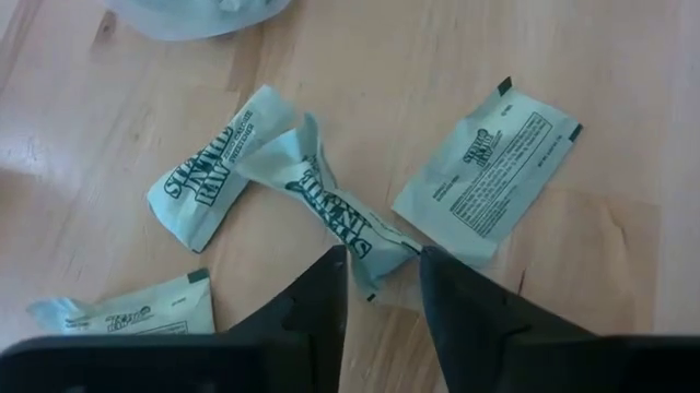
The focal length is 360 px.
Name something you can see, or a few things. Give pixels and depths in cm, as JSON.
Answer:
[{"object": "crumpled Stevia sachet", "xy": [327, 202], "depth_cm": 10.8}]

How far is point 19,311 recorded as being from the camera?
126 mm

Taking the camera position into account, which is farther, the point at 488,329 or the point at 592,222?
the point at 592,222

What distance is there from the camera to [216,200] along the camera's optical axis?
0.120 m

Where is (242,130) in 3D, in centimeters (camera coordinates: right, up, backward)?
(-3.7, 2.3, -11.6)

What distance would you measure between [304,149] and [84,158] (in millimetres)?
92

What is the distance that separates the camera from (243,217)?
0.124m

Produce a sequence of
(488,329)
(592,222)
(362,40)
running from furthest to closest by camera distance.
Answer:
(362,40) → (592,222) → (488,329)

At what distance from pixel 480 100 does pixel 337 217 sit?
6.5cm

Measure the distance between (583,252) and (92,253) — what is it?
0.551 ft

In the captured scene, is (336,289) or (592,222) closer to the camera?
(336,289)

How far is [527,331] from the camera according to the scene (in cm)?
5.8

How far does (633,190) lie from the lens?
112 millimetres

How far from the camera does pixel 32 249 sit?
0.428 ft

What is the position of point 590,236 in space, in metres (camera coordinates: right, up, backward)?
(0.075, -0.012, -0.111)

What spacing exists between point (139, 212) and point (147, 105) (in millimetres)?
43

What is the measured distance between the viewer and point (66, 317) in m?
0.115

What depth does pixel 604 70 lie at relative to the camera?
12.1 cm
